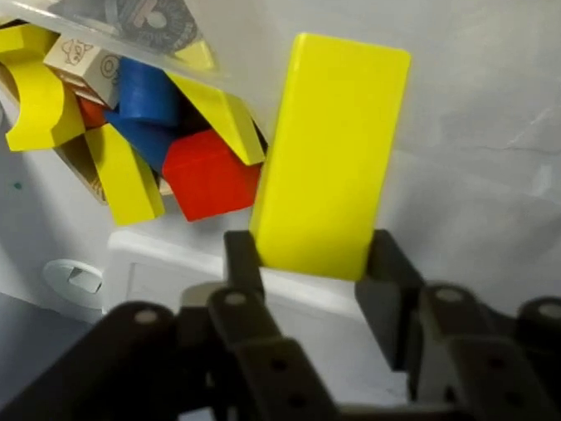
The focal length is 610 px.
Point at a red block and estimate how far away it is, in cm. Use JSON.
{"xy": [212, 175], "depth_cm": 30.4}
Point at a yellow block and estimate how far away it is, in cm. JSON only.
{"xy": [335, 152], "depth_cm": 15.9}
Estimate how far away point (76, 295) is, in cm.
61.7
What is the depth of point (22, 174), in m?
0.493
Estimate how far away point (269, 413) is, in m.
0.086
